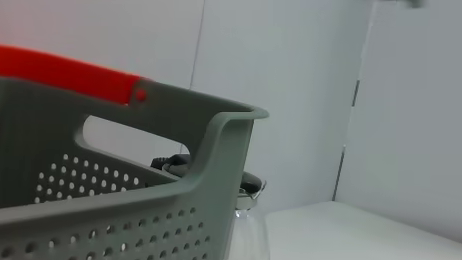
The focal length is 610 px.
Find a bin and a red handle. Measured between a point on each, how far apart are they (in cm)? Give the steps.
Bin: pixel (148, 248), depth ≈ 29.7 cm
Red handle: pixel (39, 68), depth ≈ 48.5 cm
Offset in the image plane ≈ 16.3 cm
Depth offset = 48.5 - 29.7 = 18.8 cm
Straight-line distance = sqrt(offset in the image plane^2 + depth offset^2) = sqrt(16.3^2 + 18.8^2) = 24.9 cm
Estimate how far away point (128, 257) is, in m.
0.284
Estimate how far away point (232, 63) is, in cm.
73.6
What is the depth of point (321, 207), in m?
0.979
